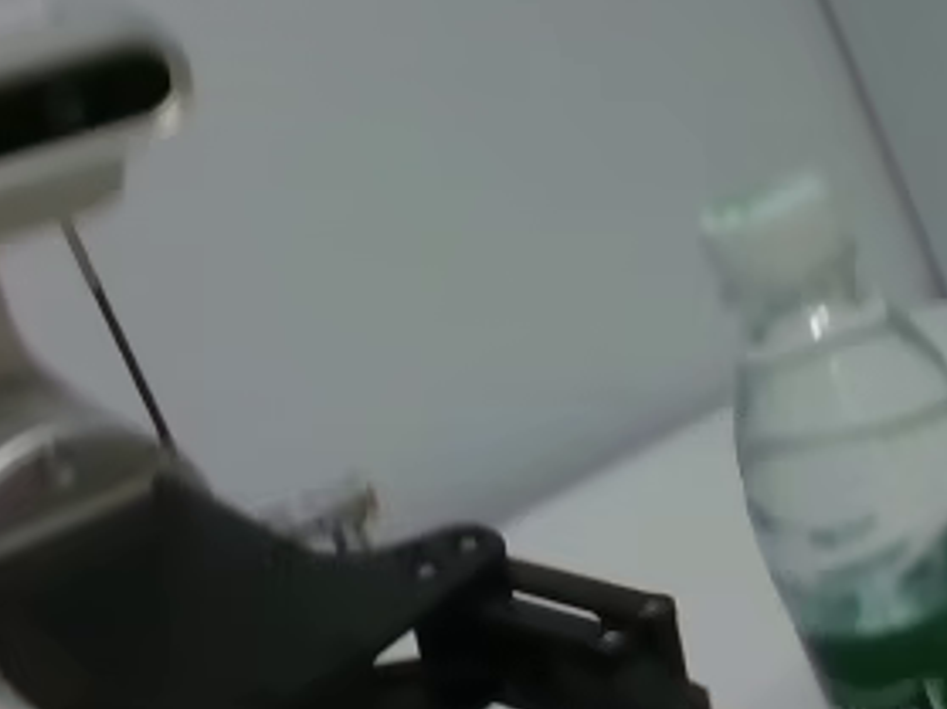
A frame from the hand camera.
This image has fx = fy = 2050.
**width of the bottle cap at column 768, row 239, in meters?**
0.030 meters

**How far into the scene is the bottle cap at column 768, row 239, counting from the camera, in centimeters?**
45.1 centimeters

